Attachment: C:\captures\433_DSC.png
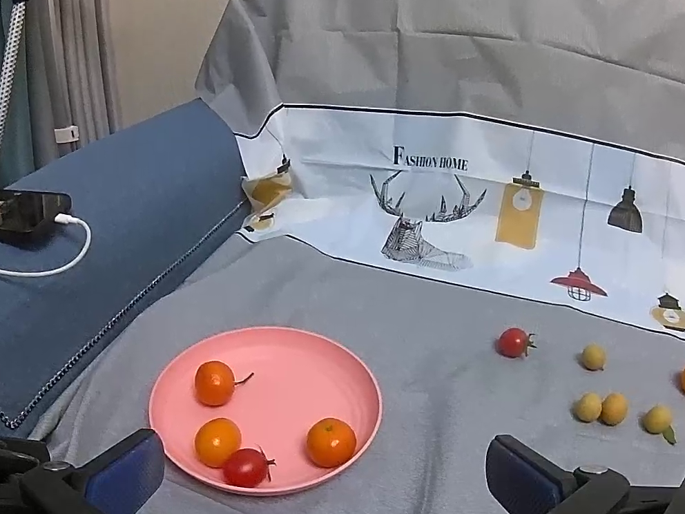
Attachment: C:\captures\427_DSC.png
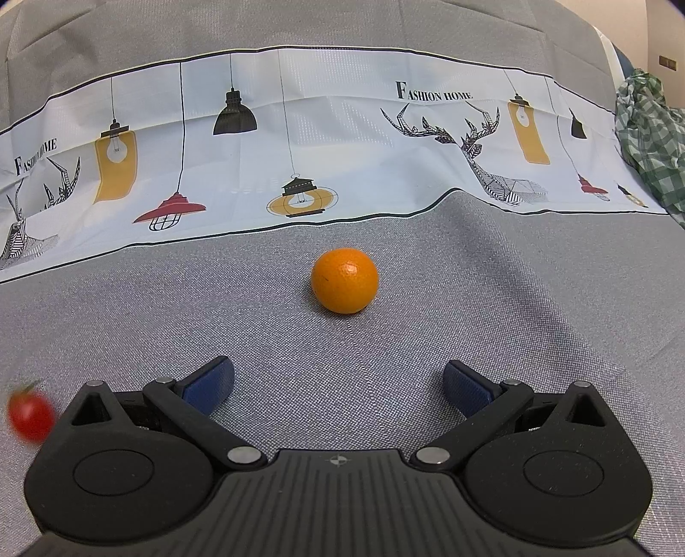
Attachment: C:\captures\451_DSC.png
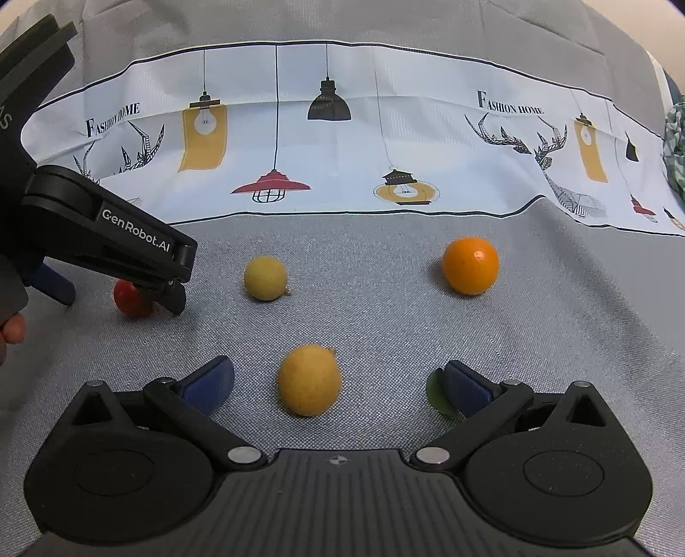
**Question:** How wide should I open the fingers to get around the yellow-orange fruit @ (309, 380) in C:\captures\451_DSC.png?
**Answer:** About 1.1 inches.

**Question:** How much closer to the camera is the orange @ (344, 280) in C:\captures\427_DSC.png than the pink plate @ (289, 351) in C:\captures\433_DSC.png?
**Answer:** 13.3 inches.

